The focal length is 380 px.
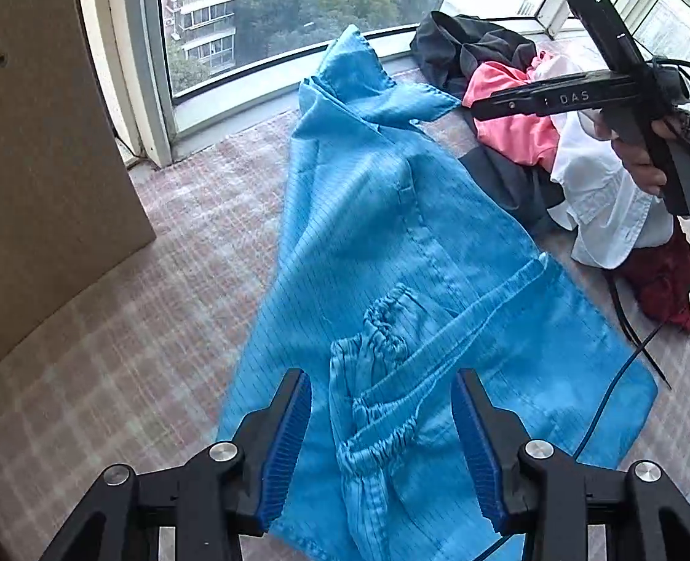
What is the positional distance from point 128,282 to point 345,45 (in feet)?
1.061

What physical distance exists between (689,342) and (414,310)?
16.99 inches

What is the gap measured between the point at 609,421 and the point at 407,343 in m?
0.198

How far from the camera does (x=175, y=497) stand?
0.068 metres

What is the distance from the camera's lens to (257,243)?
31.3cm

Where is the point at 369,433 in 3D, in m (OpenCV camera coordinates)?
(0.014, 0.099, 0.229)

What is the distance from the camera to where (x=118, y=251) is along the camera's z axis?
27.3 centimetres

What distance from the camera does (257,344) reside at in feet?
0.792

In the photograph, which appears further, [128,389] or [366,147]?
[366,147]

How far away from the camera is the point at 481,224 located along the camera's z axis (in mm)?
328

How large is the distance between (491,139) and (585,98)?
0.198 meters

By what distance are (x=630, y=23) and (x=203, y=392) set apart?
1575 mm

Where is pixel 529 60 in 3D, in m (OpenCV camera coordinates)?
(0.265, -0.327, 0.441)

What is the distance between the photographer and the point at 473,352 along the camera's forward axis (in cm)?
26.9

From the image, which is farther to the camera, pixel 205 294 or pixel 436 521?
pixel 205 294

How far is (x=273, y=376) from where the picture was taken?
0.775 feet

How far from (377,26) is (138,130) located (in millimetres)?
375

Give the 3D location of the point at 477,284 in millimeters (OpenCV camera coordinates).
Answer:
(114, 4, 313)

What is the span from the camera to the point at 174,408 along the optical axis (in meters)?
0.248

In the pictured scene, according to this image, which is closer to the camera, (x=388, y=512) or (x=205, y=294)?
(x=388, y=512)

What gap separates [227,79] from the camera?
14.39 inches
